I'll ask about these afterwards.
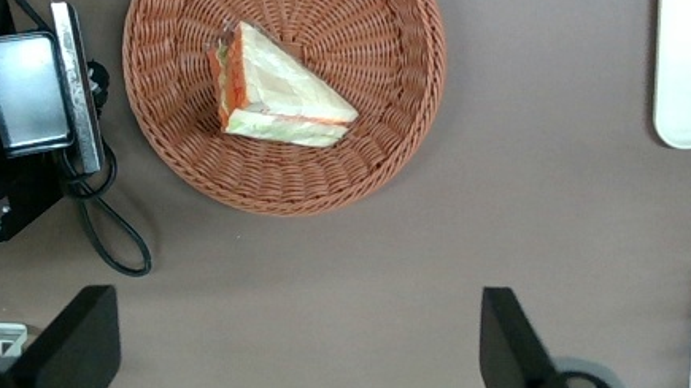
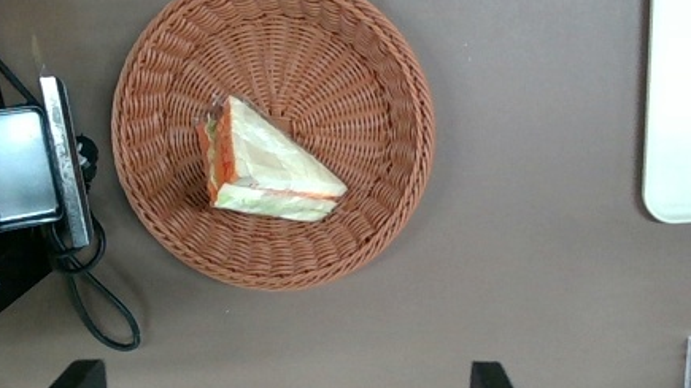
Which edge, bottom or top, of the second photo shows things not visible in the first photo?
top
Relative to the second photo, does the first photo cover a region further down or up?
down
